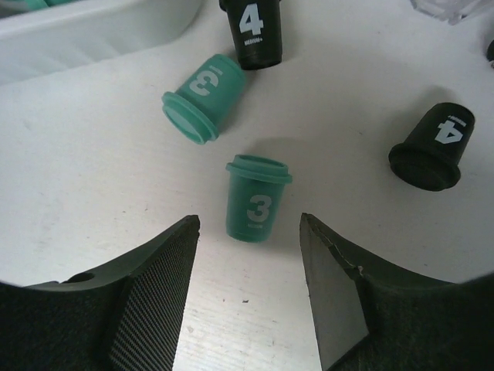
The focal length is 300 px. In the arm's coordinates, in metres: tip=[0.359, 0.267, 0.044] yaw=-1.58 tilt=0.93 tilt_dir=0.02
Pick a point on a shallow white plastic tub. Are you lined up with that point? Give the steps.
Shallow white plastic tub: at (71, 35)
Going straight down, the gripper lands at: (239, 223)
Gap right in the picture: about -0.074 m
Gap up in the picture: about 0.085 m
Picture right, in the arm's axes = (cos(yaw), sin(yaw)) = (cos(-1.58), sin(-1.58)) = (-0.009, -1.000)
Picture up, in the arm's axes = (-sin(yaw), cos(yaw)) = (1.000, -0.009)
Move = gap right * picture right + gap up * picture up = -0.074 * (-0.009, -1.000) + 0.085 * (1.000, -0.009) = (0.086, 0.073) m
Goal = tip + move = (0.359, 0.267) + (0.086, 0.073) = (0.445, 0.340) m
Length of the move = sqrt(0.086^2 + 0.073^2) = 0.113 m
Lined up (within 0.02 m)? 0.113 >= 0.02, so no
